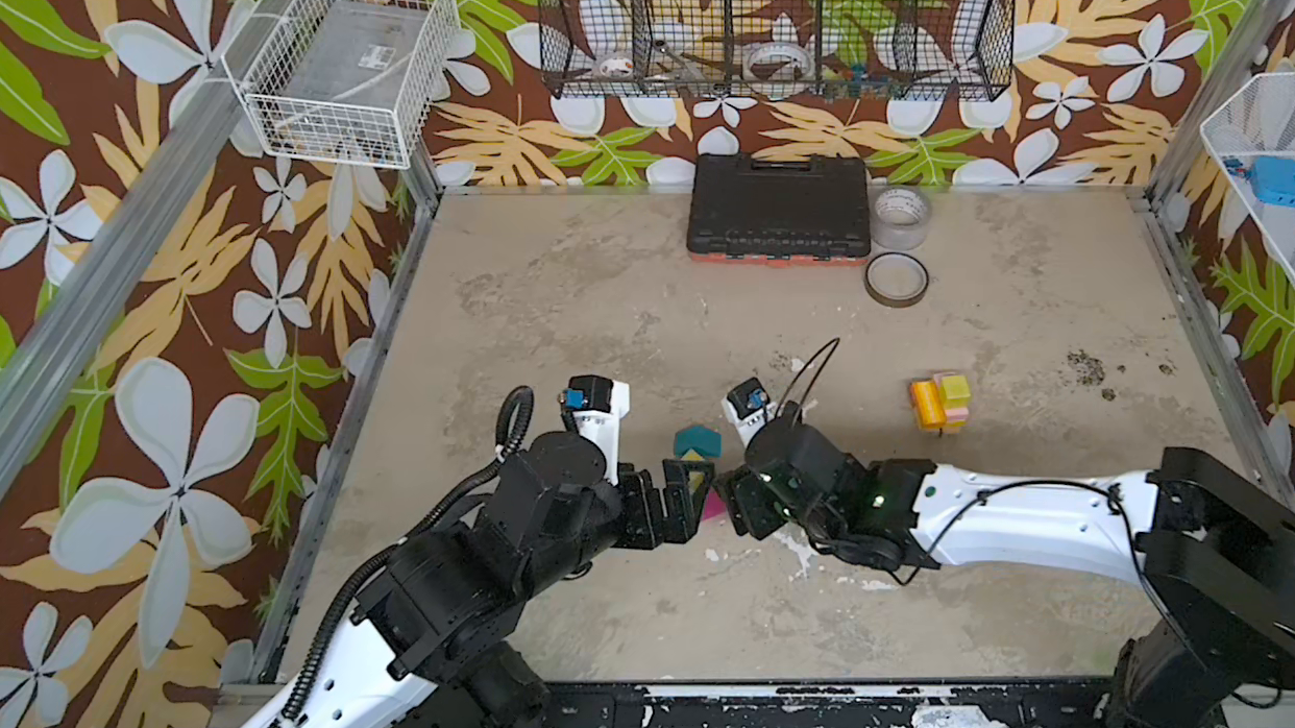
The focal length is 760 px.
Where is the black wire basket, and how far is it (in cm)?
(665, 15), 99.0 cm
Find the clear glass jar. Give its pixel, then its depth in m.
(899, 215), 1.187 m
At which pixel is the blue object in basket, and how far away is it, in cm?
(1277, 182), 87.7 cm
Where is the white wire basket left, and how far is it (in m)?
(343, 62), 0.871 m
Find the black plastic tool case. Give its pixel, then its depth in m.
(740, 208), 1.155 m
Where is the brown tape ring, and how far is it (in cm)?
(893, 280), 110.6 cm
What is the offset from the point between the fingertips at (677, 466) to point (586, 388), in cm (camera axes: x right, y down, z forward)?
-6.8, -8.8, -8.6
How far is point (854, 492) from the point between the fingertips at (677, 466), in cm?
17.9
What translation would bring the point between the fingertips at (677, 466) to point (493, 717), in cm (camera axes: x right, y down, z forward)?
-14.3, 18.4, -9.4
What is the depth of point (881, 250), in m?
1.150
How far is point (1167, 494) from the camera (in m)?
0.488
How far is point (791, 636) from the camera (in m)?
0.820
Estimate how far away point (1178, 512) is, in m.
0.497
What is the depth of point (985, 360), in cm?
103.2
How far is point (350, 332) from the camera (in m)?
1.036
